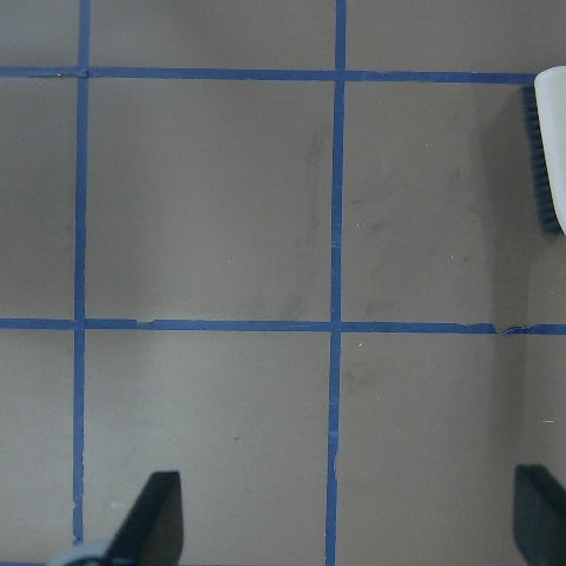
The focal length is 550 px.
In the gripper's forward direction, the gap from the tips to the brush located at column 557, row 123 measures 32.5cm.
Horizontally, the brush located at column 557, row 123 is offset from the gripper to the right.
From the hand camera's perspective, the brush located at column 557, row 123 is offset from the gripper centerline by 16.7cm up.
